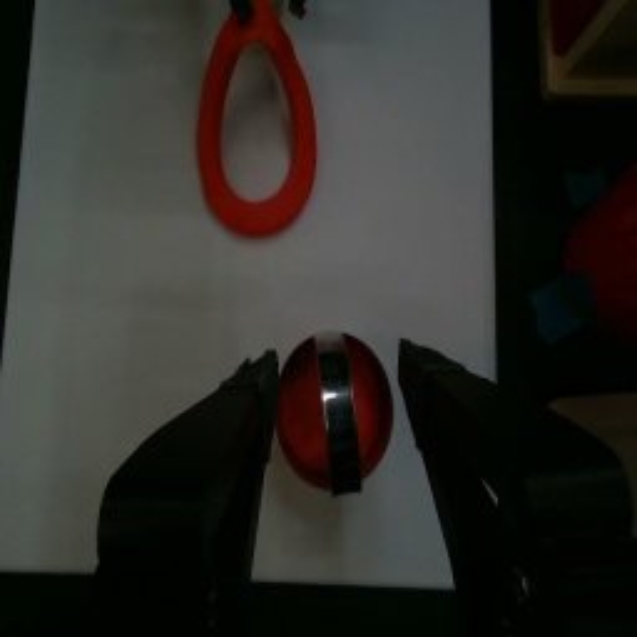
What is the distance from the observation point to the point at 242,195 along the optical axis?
0.209 meters

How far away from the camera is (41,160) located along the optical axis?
21.1cm

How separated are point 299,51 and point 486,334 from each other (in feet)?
0.508

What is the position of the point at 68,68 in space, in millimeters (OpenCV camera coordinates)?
(-139, -105, 216)

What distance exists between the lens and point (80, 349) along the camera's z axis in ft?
0.661

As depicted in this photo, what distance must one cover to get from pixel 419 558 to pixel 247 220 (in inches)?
6.09

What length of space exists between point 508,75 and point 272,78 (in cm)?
13.3

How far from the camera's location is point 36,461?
196 millimetres

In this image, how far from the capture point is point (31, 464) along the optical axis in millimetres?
196

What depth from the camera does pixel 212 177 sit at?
20.3 cm

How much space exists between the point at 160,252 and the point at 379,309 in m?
0.118

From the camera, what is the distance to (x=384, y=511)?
0.638 ft

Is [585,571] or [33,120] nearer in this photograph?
[585,571]

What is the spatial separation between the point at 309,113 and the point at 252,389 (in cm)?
13.5

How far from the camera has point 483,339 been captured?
0.202 m

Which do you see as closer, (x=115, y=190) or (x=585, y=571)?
(x=585, y=571)

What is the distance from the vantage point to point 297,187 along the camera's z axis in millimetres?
202

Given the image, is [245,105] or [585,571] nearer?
[585,571]

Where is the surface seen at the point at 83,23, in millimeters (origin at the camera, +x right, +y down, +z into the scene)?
(-132, -126, 219)

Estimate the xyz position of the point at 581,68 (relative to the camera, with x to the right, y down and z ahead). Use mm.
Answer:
(143, -101, 208)

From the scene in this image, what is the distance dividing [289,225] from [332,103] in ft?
0.187
